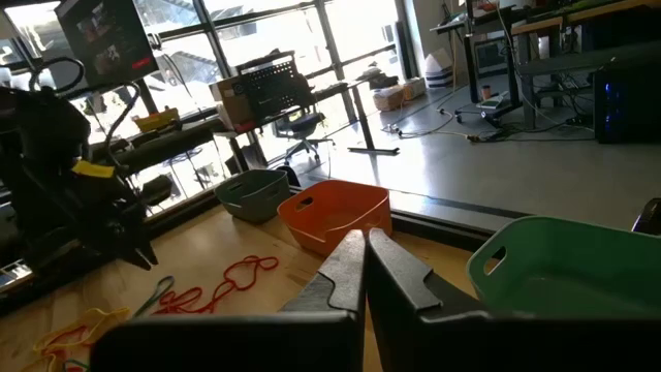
Query: How big is the sideways gap from the hand to the green basket at (578, 274), and which way? Reply in plain English.
Result: 18.8 centimeters right, more or less.
Query: Range to the green basket at (578, 274)? Reply in plain English.
Result: Approximately 27.2 centimeters.
Query: If I want the jaws centered on the green basket at (578, 274) vertically in the wrist view, how far up or down do I go? Reply in plain English.
Result: I'd say 10.7 centimeters down.
